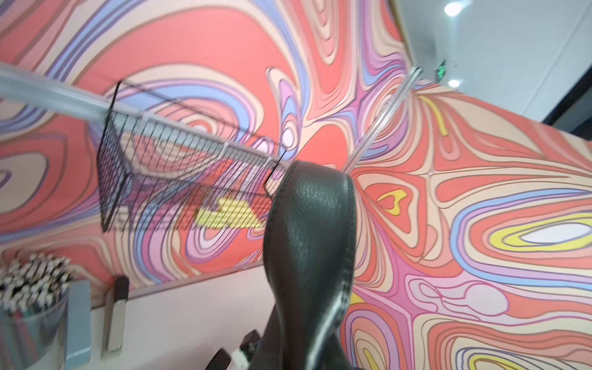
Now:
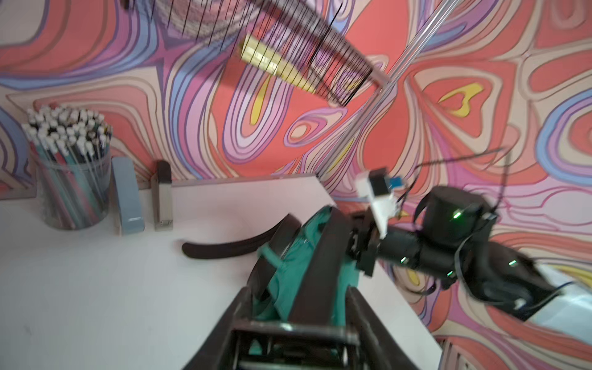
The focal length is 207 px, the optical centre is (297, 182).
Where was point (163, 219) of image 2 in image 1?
[111, 346]
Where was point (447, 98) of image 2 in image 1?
[383, 199]
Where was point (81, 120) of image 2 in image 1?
[47, 273]
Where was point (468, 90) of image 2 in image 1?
[397, 194]
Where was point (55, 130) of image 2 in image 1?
[20, 290]
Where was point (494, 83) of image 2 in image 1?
[413, 191]
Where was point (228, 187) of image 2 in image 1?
[184, 292]
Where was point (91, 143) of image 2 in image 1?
[51, 295]
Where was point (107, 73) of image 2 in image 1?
[81, 217]
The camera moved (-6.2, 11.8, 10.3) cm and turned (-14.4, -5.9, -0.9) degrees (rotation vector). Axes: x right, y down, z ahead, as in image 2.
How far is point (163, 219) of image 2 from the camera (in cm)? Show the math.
In image 1: (111, 346)
Lens distortion: small, but non-square pixels can throw off triangulation
Depth by eye: about 41.9 cm
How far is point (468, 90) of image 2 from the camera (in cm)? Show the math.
In image 1: (397, 194)
Lens distortion: small, but non-square pixels can throw off triangulation
Depth by eye: about 62.1 cm
